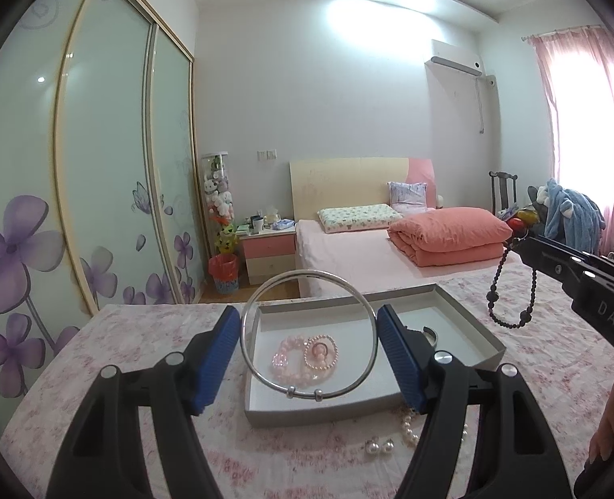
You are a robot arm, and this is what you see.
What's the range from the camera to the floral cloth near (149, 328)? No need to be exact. 0.4 meters
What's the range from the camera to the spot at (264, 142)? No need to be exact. 2.1 meters
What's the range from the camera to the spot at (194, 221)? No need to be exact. 2.0 meters
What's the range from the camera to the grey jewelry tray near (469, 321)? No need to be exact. 0.3 meters
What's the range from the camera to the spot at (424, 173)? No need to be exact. 2.2 meters
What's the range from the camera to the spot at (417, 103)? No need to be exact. 2.1 meters
